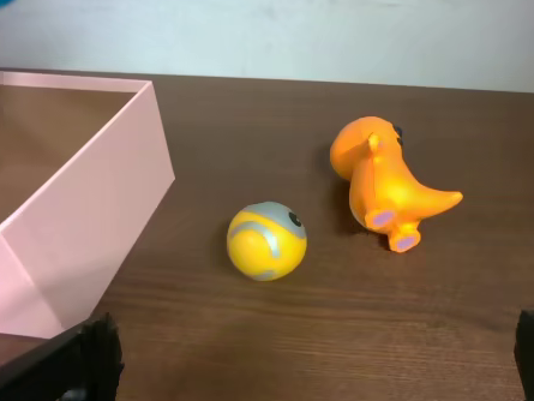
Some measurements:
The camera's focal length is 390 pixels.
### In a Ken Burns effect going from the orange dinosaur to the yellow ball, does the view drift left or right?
left

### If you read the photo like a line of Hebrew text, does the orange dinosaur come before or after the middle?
before

